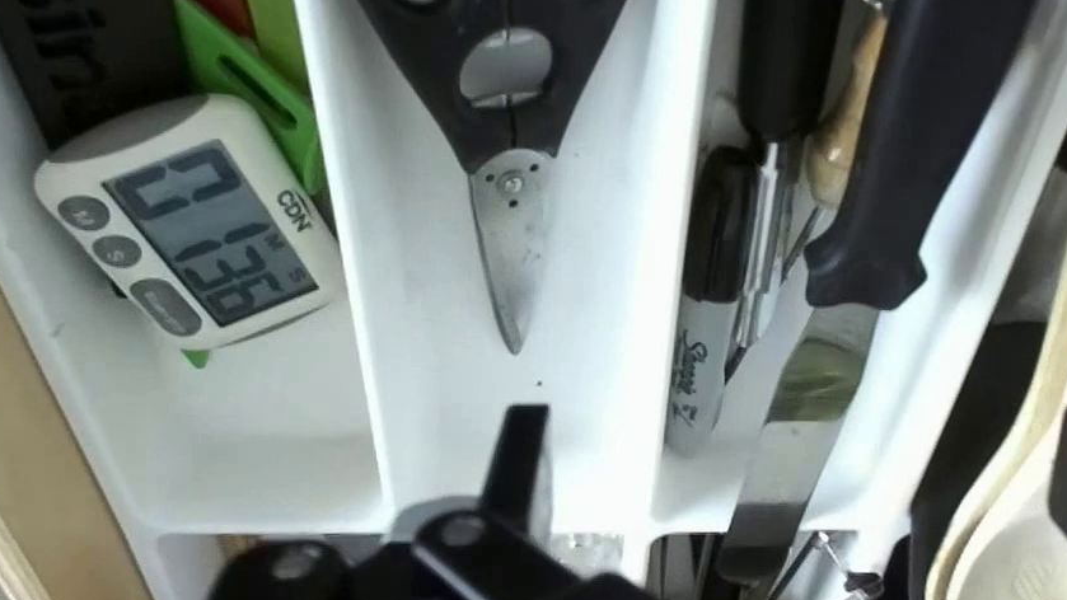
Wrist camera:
width (the timer at (x=188, y=219)) ... 0.062 metres.
the black-handled straight spatula at (x=881, y=231) observed depth ... 0.242 metres.
camera range to the scissors at (x=435, y=54) ... 0.233 metres.
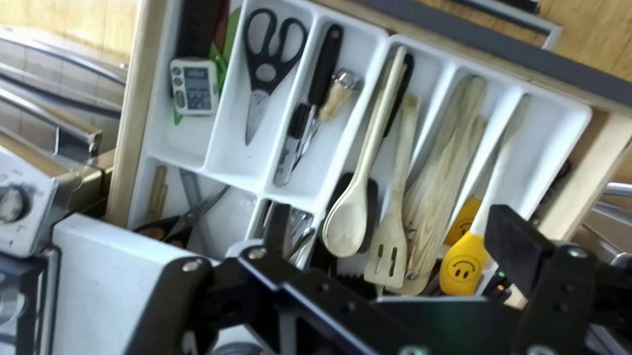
width (the digital timer at (x=196, y=87)) ... 0.064 metres.
the wooden spoon at (x=347, y=228) observed depth ... 0.516 metres.
camera range to the digital timer at (x=196, y=87) ... 0.517 metres.
